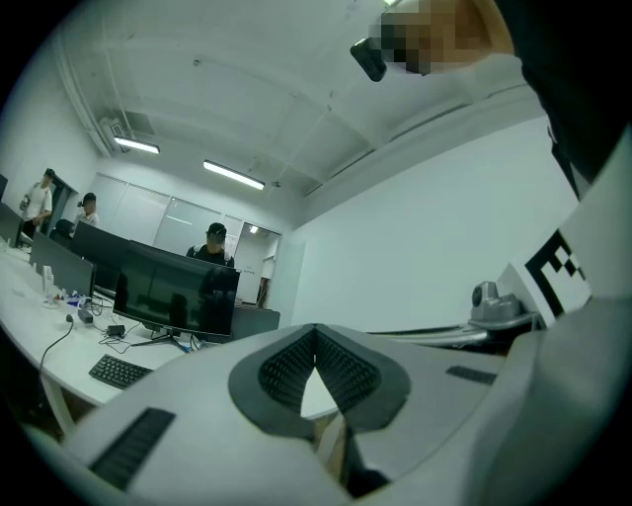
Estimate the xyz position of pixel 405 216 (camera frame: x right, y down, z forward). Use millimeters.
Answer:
(843, -335, 1272)

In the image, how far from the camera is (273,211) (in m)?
3.322

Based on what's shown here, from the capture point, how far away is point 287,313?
261.6cm

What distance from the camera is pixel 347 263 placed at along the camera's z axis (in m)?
1.757

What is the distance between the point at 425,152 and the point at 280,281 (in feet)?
11.049

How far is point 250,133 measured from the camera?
2164 mm

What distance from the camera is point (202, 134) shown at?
2.065 m

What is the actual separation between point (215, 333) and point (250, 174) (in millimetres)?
3395

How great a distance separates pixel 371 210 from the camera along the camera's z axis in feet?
5.364

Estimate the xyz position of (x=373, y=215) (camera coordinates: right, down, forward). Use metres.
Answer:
(0.647, -0.411, 1.596)

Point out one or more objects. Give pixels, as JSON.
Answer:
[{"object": "keyboard", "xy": [119, 372]}]

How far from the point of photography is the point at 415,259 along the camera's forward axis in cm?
111.6

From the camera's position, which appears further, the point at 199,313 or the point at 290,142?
the point at 290,142

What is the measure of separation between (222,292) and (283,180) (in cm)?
341.7

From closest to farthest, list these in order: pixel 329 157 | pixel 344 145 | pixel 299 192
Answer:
1. pixel 344 145
2. pixel 329 157
3. pixel 299 192

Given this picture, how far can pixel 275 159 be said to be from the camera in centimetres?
275.2

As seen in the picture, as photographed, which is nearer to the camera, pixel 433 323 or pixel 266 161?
pixel 433 323

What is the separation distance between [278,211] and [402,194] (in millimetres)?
2733
